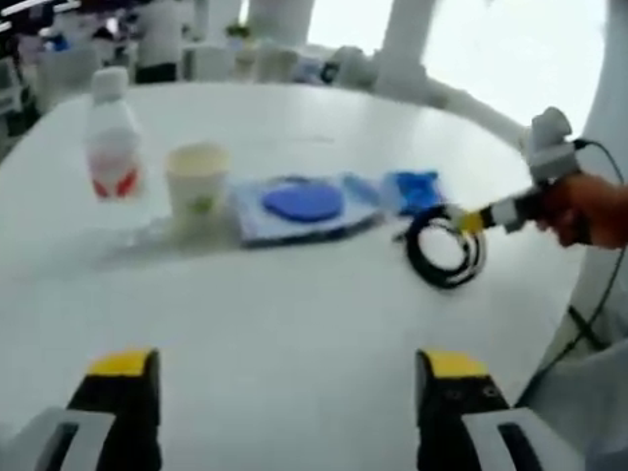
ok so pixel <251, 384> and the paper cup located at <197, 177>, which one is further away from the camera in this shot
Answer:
paper cup located at <197, 177>
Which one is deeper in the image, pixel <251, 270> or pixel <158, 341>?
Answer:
pixel <251, 270>
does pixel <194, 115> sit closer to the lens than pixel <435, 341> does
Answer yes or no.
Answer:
no
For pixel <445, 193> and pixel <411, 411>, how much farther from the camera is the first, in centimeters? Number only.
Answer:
33.5
